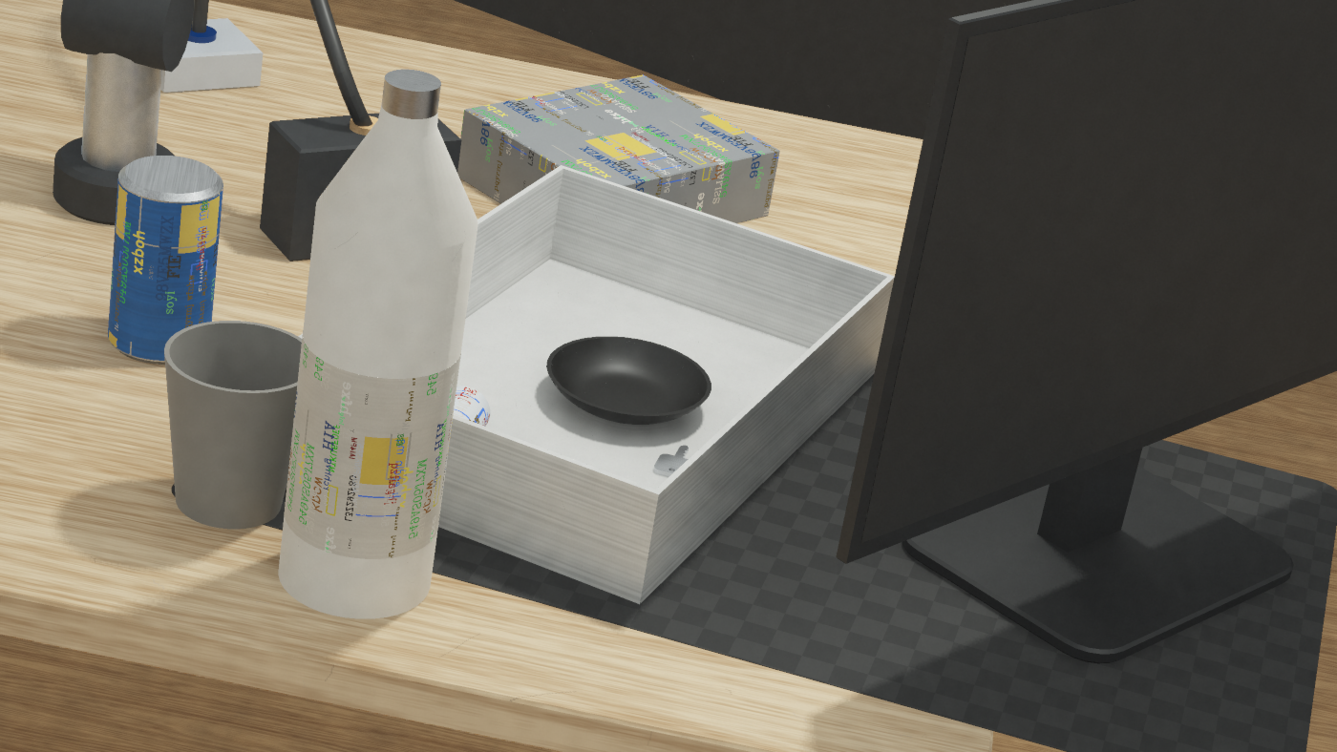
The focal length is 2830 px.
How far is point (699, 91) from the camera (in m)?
4.972
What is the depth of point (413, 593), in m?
1.611
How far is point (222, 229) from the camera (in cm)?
201.9
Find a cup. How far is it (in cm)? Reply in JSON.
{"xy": [231, 426], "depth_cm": 161.9}
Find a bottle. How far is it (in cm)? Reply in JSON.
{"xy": [379, 365], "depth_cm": 152.4}
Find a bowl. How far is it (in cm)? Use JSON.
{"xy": [628, 379], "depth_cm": 189.2}
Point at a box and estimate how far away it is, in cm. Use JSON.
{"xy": [621, 147], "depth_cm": 211.7}
